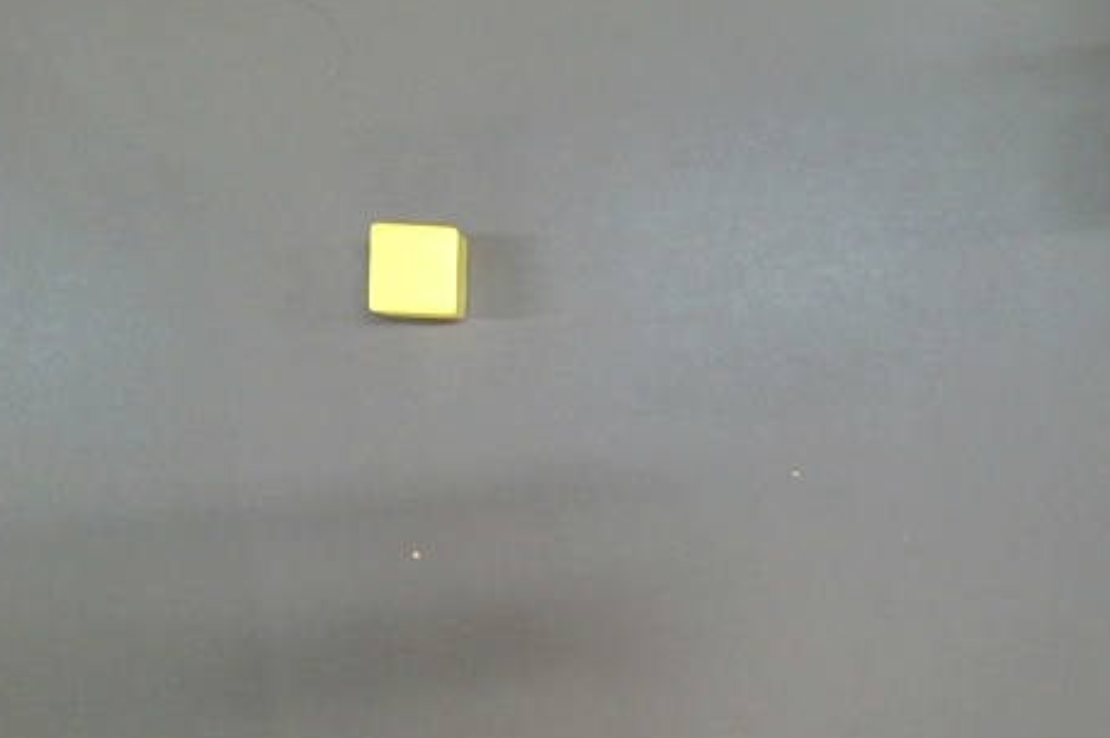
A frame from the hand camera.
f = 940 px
Input: Is the yellow block's width under 5 in?
1: No
2: Yes
Output: 2
Input: What depth does the camera see the yellow block at?
1: 6.8 in
2: 14.3 in
3: 20.8 in
4: 9.9 in
Output: 3
